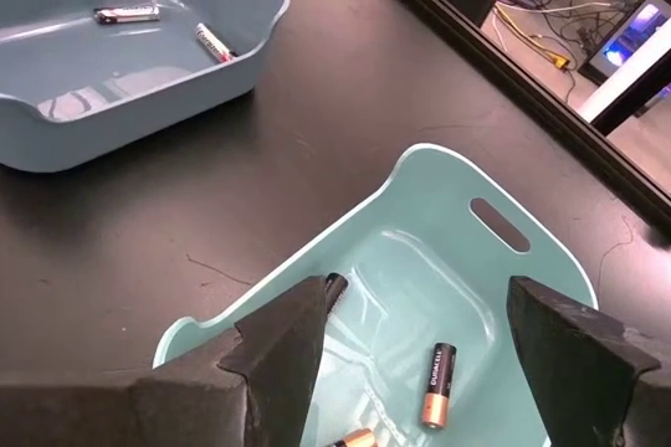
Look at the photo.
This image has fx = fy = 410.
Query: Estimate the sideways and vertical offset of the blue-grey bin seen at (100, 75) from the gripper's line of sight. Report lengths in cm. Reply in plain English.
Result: Adjust 22 centimeters left and 5 centimeters up.
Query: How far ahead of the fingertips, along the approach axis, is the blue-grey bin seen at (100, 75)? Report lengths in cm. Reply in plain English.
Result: About 23 centimeters along the axis.
